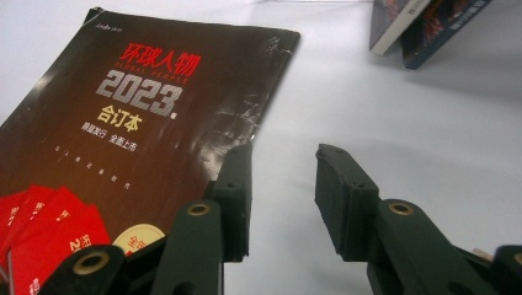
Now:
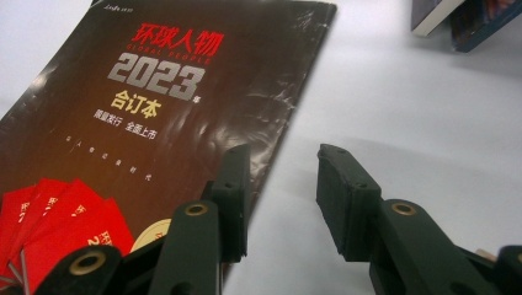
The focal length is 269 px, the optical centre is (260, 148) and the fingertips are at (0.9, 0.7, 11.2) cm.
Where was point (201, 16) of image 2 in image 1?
[182, 39]
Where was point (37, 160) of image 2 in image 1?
[27, 168]
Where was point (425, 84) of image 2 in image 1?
[381, 96]
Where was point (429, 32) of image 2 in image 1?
[384, 51]
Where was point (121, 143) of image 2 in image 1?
[104, 154]
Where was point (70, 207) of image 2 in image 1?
[55, 212]
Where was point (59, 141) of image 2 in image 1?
[49, 151]
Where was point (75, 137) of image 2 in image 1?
[64, 147]
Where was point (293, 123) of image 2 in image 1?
[257, 138]
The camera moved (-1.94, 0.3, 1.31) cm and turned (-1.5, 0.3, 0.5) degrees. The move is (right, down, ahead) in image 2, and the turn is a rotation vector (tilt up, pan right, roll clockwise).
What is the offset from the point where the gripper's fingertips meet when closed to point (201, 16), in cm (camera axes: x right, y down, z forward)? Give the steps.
In image 1: (182, 39)
Lens distortion: small
Corrected for the turn = (182, 39) rotated by (1.5, -0.3, -0.5) degrees = (179, 31)
Parallax in x = 179 - 201 = -22 px
Pixels from centre = 179 - 260 = -81 px
Depth = (focal length · move right - pixels from centre · move ahead) / parallax = (269 · (-1.94) - (-81) · 1.31) / (-22) = (-521.86 - (-106.11)) / (-22) = -415.75 / (-22) = 18.9 cm
Right of the camera = (x - centre x) · depth / focal length = (201 - 260) · 18.9 / 269 = -4.1 cm
Down from the camera = (y - centre y) · depth / focal length = (16 - 148) · 18.9 / 269 = -9.3 cm
From the fingertips = (right, down, depth) - fingertips = (-4.1, -9.3, 18.9) - (0.9, 0.7, 11.2) = (-5.0, -10.0, 7.7) cm
Would the fingertips close on that exact spot? no
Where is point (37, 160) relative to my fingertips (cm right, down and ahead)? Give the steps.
In image 1: (27, 168)
Lens distortion: small
Corrected for the turn = (27, 168) rotated by (1.5, -0.3, -0.5) degrees = (25, 163)
Parallax in x = 25 - 37 = -12 px
Pixels from centre = 25 - 260 = -235 px
Depth = (focal length · move right - pixels from centre · move ahead) / parallax = (269 · (-1.94) - (-235) · 1.31) / (-12) = (-521.86 - (-307.85)) / (-12) = -214.01 / (-12) = 17.8 cm
Right of the camera ≈ -15.0 cm
Down from the camera ≈ 0.8 cm
From the fingertips = (right, down, depth) - fingertips = (-15.0, 0.8, 17.8) - (0.9, 0.7, 11.2) = (-15.9, 0.1, 6.6) cm
Would the fingertips close on that exact spot? no
